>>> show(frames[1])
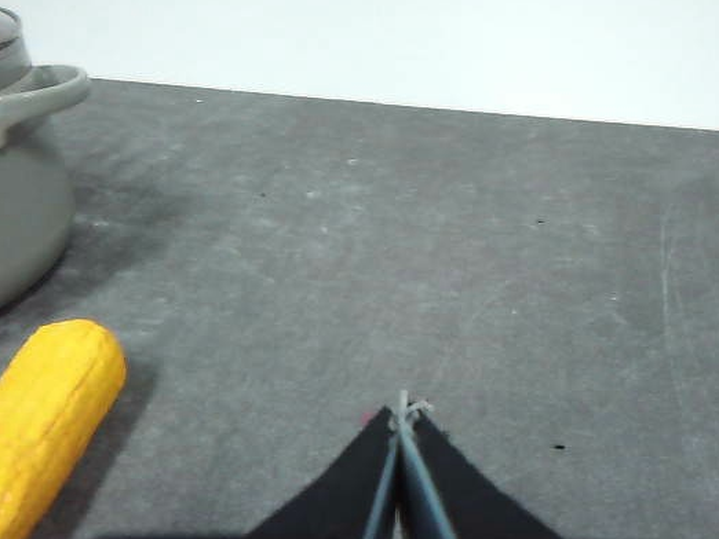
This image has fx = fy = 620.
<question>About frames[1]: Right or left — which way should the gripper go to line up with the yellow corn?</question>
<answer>Left</answer>
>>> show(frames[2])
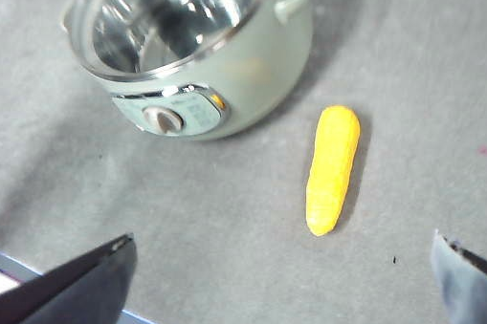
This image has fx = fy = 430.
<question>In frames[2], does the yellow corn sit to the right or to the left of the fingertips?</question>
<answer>Right</answer>
